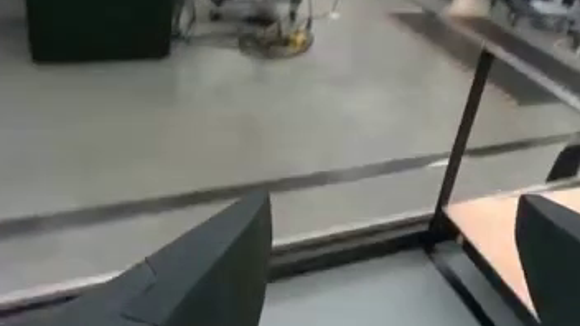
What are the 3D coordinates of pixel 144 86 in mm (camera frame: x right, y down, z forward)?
(-550, -296, 2093)

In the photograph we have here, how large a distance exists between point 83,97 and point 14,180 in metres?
0.49

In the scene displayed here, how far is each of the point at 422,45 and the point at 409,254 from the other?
8.728 ft

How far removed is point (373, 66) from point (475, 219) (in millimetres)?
2157

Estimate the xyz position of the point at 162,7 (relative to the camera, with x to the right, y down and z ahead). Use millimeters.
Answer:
(-538, -667, 2300)

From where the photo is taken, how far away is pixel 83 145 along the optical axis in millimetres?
1746

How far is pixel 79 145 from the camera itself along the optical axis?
5.720 ft

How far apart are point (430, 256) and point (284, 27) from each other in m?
2.47

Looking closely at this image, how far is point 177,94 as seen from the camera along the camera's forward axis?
6.818 ft

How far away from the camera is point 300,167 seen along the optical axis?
1777 millimetres

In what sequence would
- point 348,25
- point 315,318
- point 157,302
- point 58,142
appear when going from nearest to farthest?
point 157,302 < point 315,318 < point 58,142 < point 348,25

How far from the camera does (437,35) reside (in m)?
3.09

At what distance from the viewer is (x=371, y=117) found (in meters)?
2.13

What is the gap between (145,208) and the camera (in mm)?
1538

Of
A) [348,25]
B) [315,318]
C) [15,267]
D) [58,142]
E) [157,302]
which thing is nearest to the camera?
[157,302]

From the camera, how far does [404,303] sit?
39.1cm

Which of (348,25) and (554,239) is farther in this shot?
(348,25)

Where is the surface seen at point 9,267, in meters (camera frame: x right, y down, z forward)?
(-0.642, 0.238, 1.321)

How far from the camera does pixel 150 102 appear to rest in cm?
200.9

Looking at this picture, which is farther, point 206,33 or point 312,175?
point 206,33

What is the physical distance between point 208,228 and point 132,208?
1504 millimetres

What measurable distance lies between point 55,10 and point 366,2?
1.88 m

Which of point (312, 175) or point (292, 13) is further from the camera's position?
point (292, 13)
